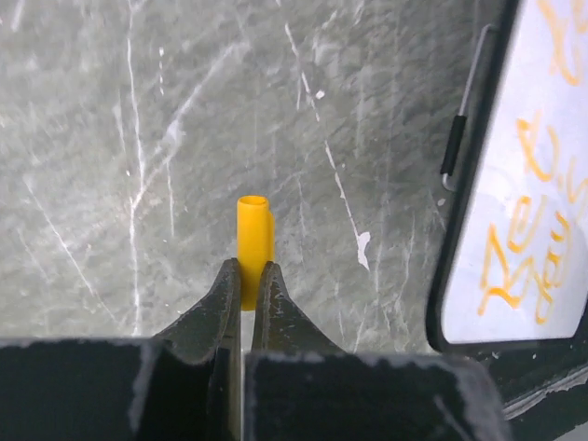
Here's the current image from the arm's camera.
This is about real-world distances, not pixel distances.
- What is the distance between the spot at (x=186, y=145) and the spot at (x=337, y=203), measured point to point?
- ~13.1 centimeters
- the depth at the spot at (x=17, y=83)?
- ~27.6 centimeters
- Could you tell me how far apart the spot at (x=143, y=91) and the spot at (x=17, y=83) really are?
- ~8.7 centimeters
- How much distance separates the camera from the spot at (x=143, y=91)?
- ~29.8 centimeters
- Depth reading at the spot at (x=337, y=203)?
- ~33.9 centimeters
